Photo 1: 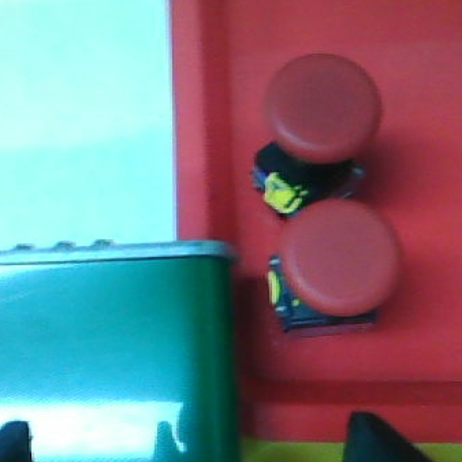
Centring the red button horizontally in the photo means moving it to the left.
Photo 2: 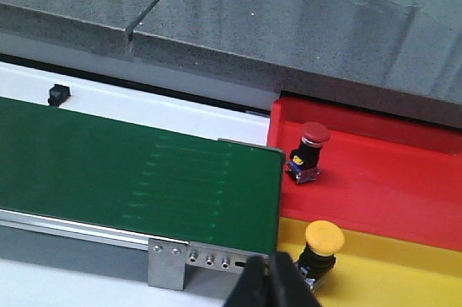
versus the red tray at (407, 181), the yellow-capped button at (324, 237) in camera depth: closer
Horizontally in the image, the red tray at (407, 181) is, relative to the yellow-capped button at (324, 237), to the right.
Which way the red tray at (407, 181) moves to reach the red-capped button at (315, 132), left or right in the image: left.
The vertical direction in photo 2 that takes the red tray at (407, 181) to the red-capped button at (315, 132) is up.
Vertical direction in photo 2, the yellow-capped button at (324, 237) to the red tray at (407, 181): up.
